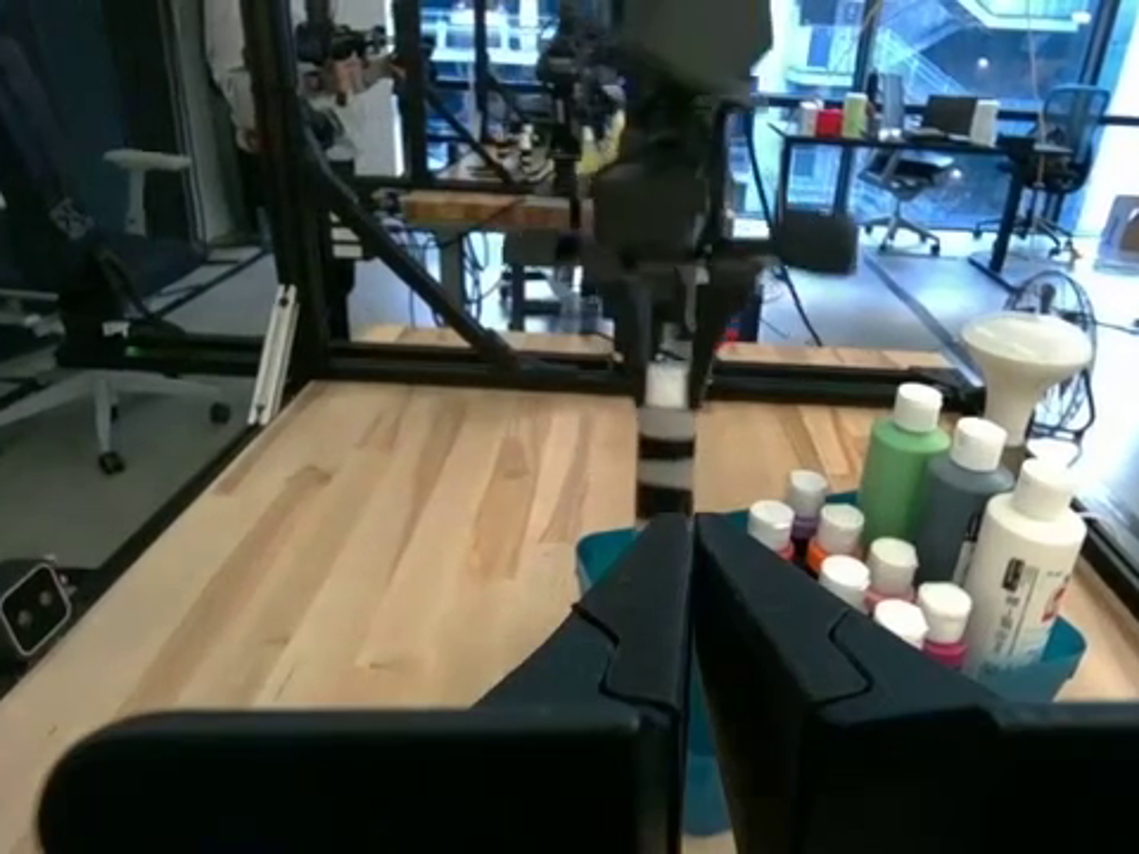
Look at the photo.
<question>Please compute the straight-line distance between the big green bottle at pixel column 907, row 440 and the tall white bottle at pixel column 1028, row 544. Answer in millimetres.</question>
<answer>Approx. 105 mm</answer>
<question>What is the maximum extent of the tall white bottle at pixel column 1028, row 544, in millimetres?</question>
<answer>Approx. 115 mm</answer>
